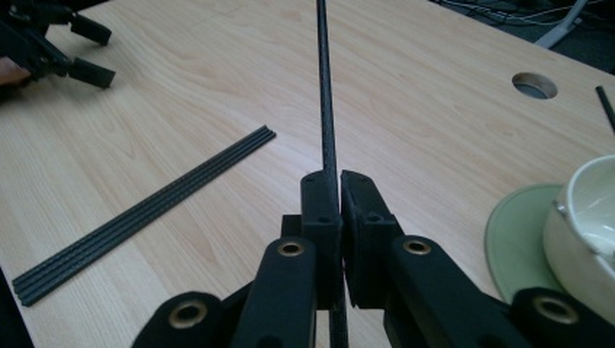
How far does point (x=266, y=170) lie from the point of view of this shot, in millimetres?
297 millimetres from the camera.

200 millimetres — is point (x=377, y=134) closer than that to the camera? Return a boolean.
False

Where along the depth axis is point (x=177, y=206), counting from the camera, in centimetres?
The depth is 27.5 centimetres.

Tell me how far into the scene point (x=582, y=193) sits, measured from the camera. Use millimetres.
Somewhere near 231 millimetres.

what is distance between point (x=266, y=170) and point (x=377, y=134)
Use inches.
About 4.7 inches apart.

